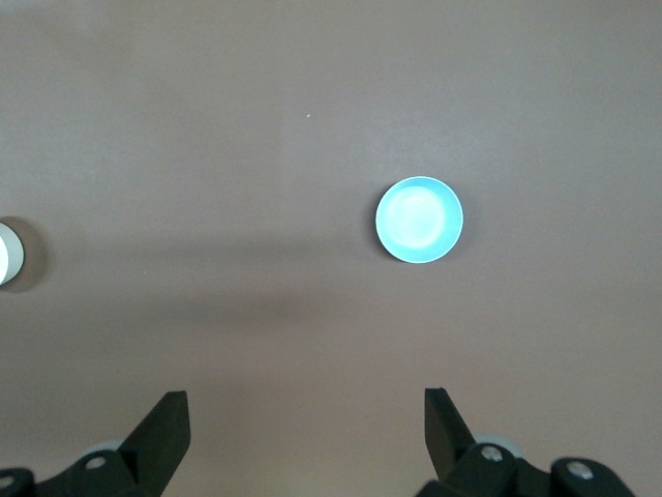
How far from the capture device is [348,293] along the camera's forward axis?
2.019ft

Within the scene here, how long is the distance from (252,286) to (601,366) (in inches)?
21.95

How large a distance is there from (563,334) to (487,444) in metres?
0.60

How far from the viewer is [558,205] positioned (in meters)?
0.58

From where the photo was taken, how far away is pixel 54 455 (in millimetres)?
673

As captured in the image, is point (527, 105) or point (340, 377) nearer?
point (527, 105)

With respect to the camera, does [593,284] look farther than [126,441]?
Yes

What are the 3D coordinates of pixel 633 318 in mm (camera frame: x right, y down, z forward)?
(459, 104, 607)

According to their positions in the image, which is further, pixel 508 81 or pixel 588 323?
pixel 588 323

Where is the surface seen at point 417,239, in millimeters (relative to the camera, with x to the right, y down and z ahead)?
(124, -15, 592)

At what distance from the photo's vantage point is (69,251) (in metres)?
0.62

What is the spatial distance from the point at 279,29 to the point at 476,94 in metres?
0.29

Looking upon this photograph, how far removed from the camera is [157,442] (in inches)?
4.84

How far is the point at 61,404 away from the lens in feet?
2.16

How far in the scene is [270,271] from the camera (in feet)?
2.01

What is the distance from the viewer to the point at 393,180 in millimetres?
587

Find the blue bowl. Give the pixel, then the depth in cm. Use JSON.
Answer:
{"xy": [418, 220], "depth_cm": 58.8}

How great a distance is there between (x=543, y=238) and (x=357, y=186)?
28.8 centimetres
